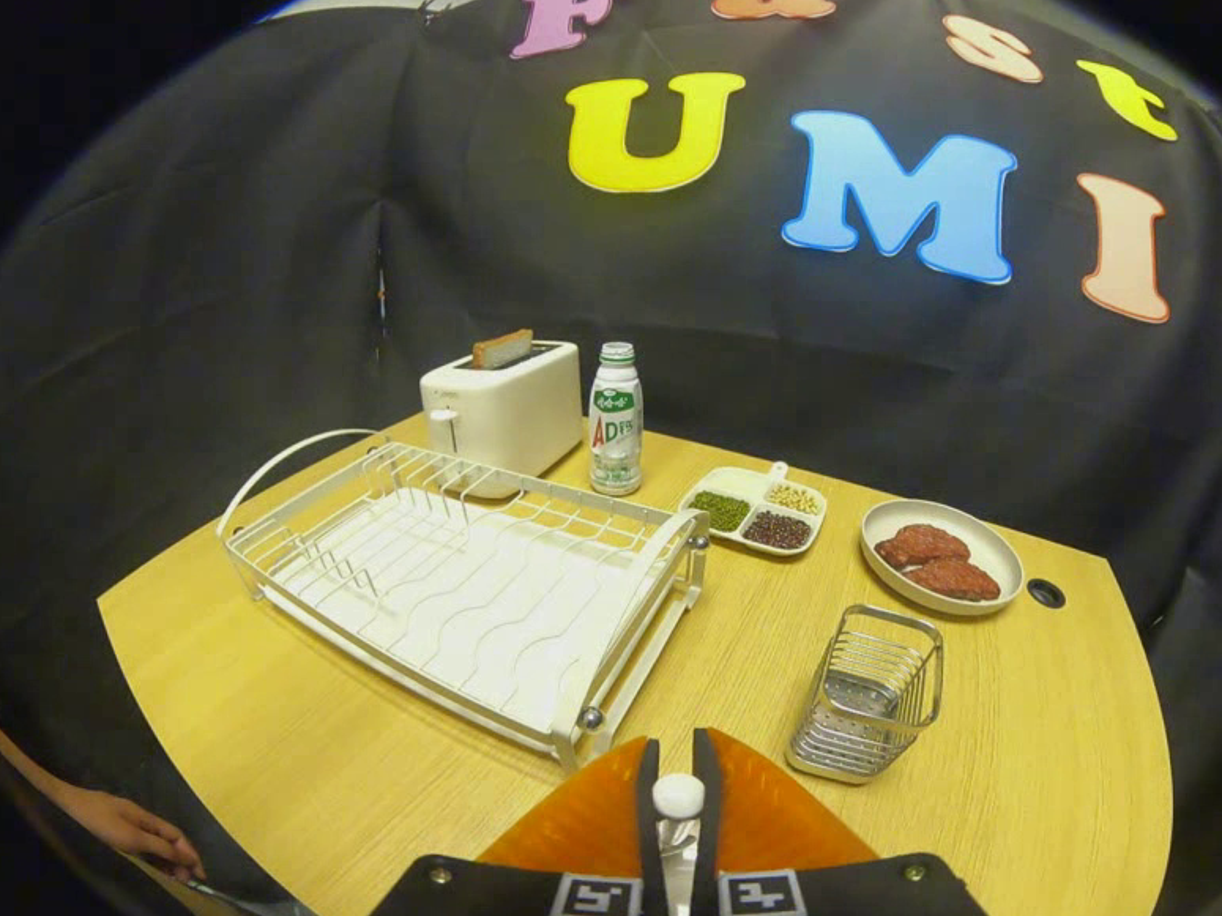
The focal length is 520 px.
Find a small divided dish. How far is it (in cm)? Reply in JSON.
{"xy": [778, 502], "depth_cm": 60.4}
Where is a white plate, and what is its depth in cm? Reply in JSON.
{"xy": [897, 513], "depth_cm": 59.7}
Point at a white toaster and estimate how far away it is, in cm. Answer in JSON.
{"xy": [505, 415], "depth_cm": 50.6}
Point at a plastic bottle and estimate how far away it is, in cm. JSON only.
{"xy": [617, 383], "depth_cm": 52.2}
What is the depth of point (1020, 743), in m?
0.319
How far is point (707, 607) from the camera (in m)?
0.455
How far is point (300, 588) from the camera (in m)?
0.388
